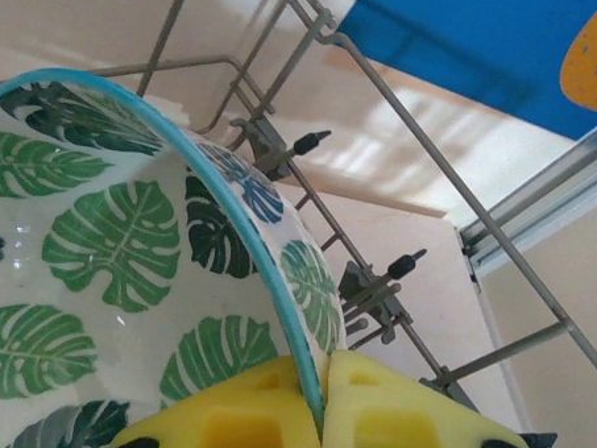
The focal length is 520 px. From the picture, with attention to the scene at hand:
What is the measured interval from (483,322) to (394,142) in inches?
6.89

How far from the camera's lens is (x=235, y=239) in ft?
0.447

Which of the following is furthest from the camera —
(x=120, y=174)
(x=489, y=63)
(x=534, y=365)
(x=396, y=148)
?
(x=534, y=365)

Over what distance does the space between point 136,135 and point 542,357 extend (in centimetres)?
45.7

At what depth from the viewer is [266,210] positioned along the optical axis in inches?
3.44

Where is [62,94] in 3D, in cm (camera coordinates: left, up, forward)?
(4.7, 2.6, 10.3)

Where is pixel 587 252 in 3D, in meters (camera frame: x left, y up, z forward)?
(-0.253, -0.025, 0.447)

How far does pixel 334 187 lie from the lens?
444mm

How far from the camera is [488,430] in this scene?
0.066 metres

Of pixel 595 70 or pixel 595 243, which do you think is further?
pixel 595 243

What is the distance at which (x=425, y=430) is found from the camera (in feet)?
0.232

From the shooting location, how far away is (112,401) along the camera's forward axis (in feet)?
0.507

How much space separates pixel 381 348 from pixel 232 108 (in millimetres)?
192

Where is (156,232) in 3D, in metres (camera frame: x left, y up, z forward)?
(0.040, -0.002, 0.149)

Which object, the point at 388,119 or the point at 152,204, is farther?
the point at 388,119

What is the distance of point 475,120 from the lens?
15.53 inches

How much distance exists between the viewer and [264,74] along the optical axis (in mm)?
321

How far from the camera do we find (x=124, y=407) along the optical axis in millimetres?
154

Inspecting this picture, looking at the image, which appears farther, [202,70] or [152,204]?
[202,70]

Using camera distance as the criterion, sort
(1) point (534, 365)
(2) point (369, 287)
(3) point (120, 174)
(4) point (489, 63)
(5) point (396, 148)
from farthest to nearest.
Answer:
(1) point (534, 365)
(5) point (396, 148)
(4) point (489, 63)
(2) point (369, 287)
(3) point (120, 174)

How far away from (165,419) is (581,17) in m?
0.357

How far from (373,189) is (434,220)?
3.00 inches

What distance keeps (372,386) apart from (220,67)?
27.1cm
